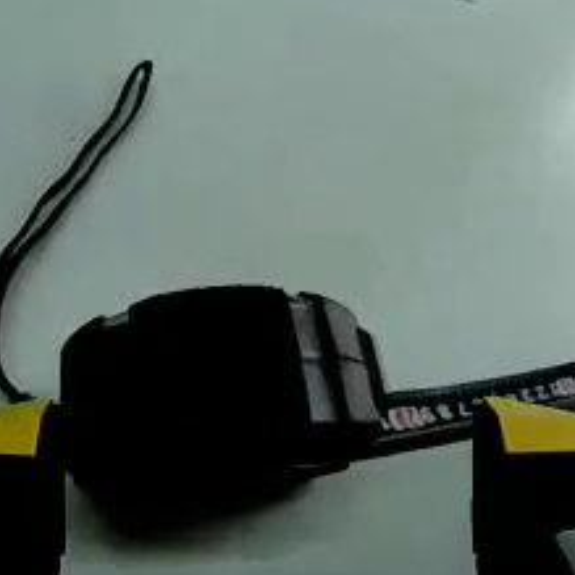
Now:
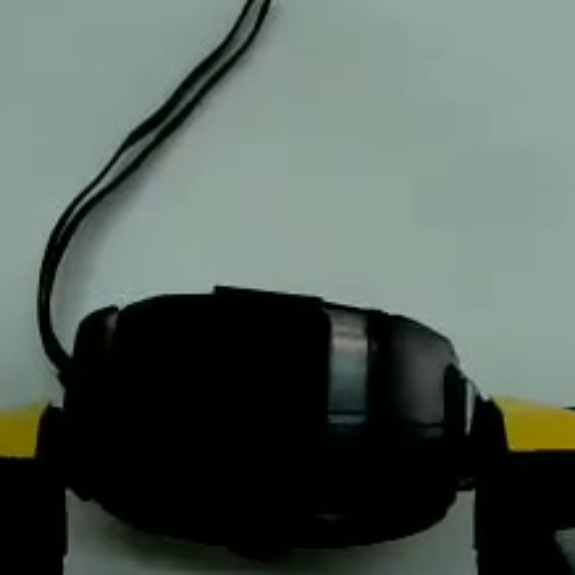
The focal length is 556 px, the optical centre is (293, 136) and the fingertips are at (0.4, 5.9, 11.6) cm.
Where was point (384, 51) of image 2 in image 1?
[247, 126]
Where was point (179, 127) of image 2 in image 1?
[83, 188]
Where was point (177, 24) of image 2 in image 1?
[47, 102]
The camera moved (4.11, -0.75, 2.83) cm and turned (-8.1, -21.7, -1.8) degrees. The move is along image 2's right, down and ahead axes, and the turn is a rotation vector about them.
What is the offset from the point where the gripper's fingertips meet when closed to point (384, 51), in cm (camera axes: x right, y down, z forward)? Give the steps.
Match in image 1: (247, 126)
Lens distortion: small
Without the rotation = (247, 126) rotated by (8.1, 21.7, 1.8) degrees = (466, 45)
Shift in x = 466 - 384 = 82 px
Pixels from centre = 466 - 293 = 173 px
Depth = (focal length * move right - pixels from centre * move ahead) / shift = (556 * 4.11 - 173 * 2.83) / 82 = (2285.16 - 489.59) / 82 = 1795.57 / 82 = 21.9 cm
Right of the camera ~ 3.7 cm
Down from the camera ~ -3.5 cm
Offset = (right, down, depth) - fingertips = (3.7, -3.5, 21.9) - (0.4, 5.9, 11.6) = (3.3, -9.4, 10.3) cm
Is that point where the fingertips would close? no
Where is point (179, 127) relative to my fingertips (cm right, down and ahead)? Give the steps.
Match in image 1: (83, 188)
Lens distortion: too large to triangulate
Estimated depth ~ 20.4 cm
Right of the camera = (x - centre x) * depth / focal length = (179 - 293) * 20.4 / 556 = -4.2 cm
Down from the camera = (y - centre y) * depth / focal length = (127 - 136) * 20.4 / 556 = -0.3 cm
Offset = (right, down, depth) - fingertips = (-4.2, -0.3, 20.4) - (0.4, 5.9, 11.6) = (-4.6, -6.2, 8.8) cm
Is that point where the fingertips would close? no
